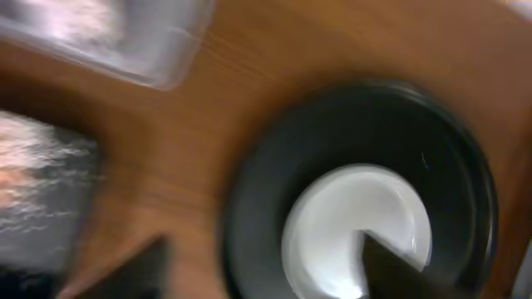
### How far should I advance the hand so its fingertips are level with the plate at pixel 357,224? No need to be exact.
19 cm

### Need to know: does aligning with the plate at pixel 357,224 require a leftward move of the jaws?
no

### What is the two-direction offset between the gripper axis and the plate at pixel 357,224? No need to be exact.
11 cm to the right and 16 cm down

